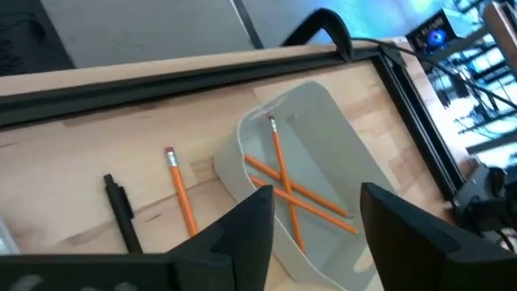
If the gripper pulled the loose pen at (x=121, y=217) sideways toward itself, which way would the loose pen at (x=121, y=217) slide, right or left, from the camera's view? Right
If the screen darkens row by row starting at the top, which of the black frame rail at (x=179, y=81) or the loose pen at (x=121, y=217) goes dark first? The black frame rail
